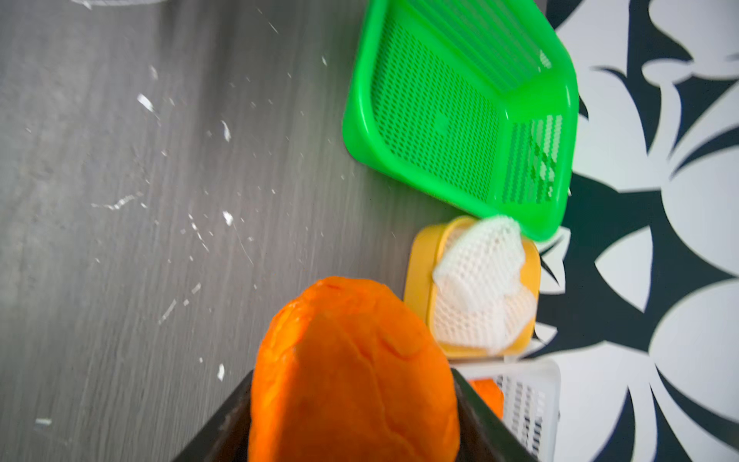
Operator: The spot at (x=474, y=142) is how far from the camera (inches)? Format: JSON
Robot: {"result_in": 16.3}
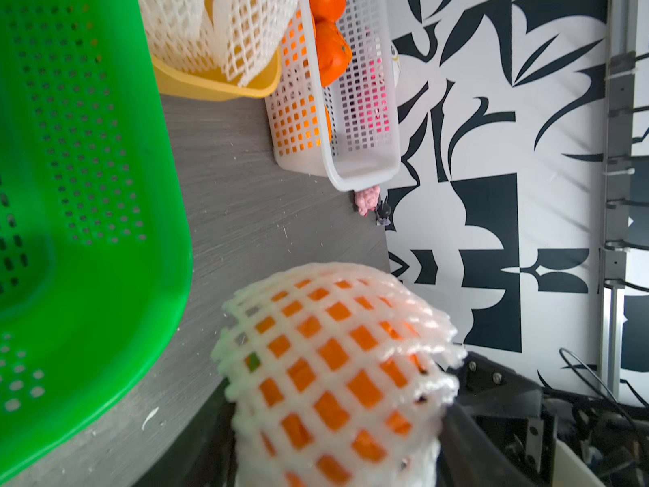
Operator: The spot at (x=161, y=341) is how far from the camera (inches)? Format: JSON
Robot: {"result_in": 5.7}
